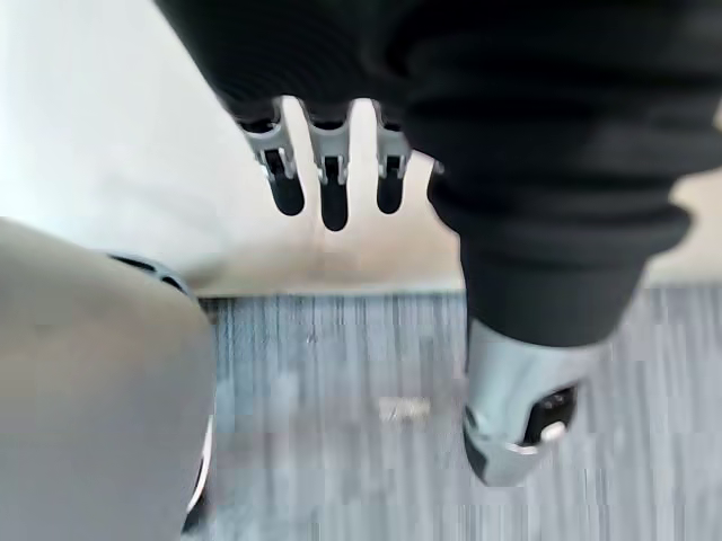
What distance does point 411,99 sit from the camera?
0.213ft

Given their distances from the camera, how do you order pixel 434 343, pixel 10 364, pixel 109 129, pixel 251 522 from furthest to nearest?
pixel 434 343 → pixel 251 522 → pixel 109 129 → pixel 10 364

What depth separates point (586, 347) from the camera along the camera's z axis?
67mm

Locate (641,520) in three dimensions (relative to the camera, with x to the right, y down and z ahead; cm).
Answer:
(73.4, 65.0, 90.4)

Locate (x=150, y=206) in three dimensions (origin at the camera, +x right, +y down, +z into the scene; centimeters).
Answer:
(-13.6, -4.5, 21.1)

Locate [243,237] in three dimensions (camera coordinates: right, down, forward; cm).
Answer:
(-9.0, -3.0, 24.3)

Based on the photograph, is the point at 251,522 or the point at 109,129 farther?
the point at 251,522

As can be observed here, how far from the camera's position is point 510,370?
0.248 feet

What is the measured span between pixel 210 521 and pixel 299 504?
0.133 meters

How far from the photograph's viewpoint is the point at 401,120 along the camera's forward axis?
6.9 cm

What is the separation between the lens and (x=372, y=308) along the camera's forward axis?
650 mm

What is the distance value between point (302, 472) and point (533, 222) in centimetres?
62.0

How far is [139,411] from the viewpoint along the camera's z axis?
146 millimetres

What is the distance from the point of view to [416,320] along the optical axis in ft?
2.251

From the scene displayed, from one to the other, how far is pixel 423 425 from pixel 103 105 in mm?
669

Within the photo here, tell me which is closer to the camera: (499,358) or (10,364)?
(499,358)

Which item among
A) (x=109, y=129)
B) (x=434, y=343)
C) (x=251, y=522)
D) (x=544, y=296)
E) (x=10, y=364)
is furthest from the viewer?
(x=434, y=343)

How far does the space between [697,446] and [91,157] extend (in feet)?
5.136

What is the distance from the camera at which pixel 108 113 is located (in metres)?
0.167

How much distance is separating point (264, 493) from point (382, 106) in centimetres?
62.0

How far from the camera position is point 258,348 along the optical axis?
0.557 m

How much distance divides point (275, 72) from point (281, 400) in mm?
566

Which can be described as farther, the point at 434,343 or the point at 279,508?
the point at 434,343
